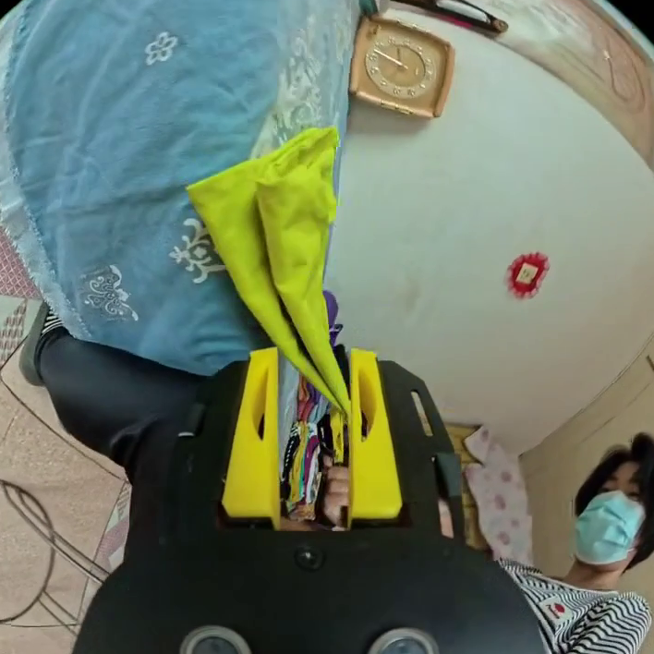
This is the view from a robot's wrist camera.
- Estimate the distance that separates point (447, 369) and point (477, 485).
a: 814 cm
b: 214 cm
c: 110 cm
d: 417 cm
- c
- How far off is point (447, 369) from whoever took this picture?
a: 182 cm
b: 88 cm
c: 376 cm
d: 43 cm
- a
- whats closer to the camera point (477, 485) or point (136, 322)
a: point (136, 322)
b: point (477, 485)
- a
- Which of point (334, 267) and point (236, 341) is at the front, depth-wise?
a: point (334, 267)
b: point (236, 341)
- b
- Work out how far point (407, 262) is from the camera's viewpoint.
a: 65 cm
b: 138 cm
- b
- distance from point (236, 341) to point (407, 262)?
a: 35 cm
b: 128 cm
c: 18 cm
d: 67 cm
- b
